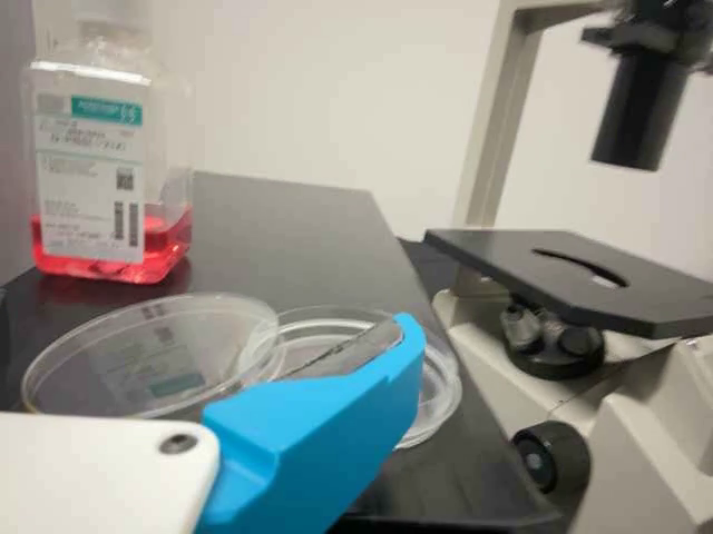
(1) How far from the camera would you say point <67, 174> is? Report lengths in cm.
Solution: Around 26.2 centimetres
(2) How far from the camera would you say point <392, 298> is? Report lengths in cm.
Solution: Around 31.9 centimetres
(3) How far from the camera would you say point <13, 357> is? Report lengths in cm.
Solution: Around 20.4 centimetres
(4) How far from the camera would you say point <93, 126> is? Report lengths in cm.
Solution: Around 25.6 centimetres
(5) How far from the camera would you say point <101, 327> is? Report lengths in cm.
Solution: Around 22.3 centimetres
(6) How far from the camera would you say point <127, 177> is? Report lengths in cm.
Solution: Around 26.7 centimetres
